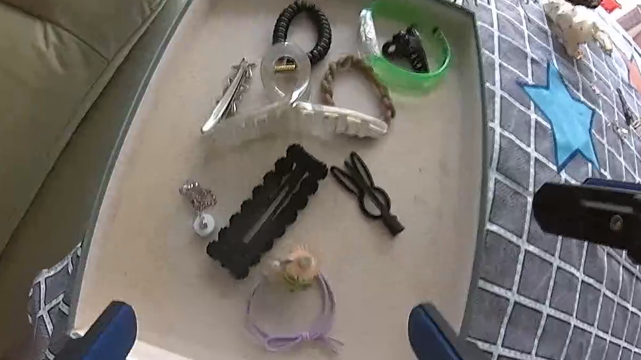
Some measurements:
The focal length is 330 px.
Q1. Does hugging the left side of the frame give less or more clearance from the shallow white tray at column 145, row 258 than hugging the right side?
A1. Less.

Q2. Where would you grab the shallow white tray at column 145, row 258, its left or right side, to pull it out toward the nearest side edge of the image?
A2. Left.

